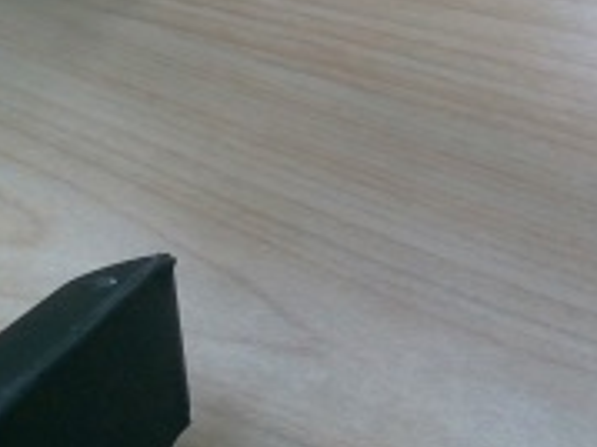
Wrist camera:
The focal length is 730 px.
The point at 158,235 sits 12.4 cm from the camera.
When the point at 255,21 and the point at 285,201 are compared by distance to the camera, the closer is the point at 285,201.
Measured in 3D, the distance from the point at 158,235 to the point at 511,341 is 5.9 cm.
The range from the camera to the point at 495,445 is 9.8 cm.
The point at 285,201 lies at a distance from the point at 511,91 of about 4.8 cm.
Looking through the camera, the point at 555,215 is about 11.7 cm away.
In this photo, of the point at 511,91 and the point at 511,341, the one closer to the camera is the point at 511,341.
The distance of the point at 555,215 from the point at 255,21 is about 7.1 cm.
